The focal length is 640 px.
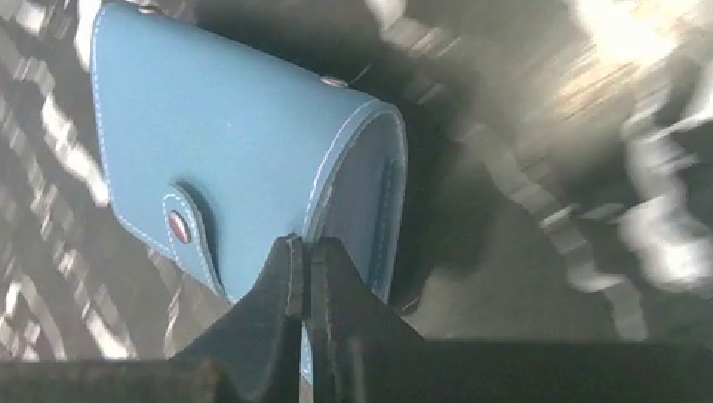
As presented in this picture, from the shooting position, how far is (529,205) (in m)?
0.16

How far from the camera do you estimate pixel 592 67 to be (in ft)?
0.46

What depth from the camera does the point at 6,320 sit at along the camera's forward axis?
32.3cm

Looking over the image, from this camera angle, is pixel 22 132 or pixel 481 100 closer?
pixel 481 100

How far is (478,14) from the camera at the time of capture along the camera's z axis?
152 millimetres

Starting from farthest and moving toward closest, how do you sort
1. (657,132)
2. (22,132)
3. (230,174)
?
(22,132), (230,174), (657,132)

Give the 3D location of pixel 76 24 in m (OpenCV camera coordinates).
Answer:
(-0.107, -0.067, 0.235)

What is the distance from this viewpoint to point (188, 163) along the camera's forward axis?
168 millimetres

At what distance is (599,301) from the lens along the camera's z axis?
0.505ft

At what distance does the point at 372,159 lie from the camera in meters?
0.16

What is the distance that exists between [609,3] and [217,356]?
0.11 meters

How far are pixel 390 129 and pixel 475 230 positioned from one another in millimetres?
35

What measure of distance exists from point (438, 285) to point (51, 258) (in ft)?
0.63

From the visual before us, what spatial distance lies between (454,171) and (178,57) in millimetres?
78

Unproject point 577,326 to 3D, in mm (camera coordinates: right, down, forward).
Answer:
(53, 30, 158)

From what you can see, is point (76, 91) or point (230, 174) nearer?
point (230, 174)

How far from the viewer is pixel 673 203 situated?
140 millimetres

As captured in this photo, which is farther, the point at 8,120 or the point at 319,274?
the point at 8,120

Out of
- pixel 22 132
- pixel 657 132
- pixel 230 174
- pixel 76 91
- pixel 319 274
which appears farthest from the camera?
pixel 22 132

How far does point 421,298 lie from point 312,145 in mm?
62

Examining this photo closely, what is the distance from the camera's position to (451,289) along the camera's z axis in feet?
0.57

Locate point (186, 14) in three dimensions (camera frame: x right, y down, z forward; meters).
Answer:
(-0.055, -0.061, 0.203)

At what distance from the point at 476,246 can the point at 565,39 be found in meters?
0.06
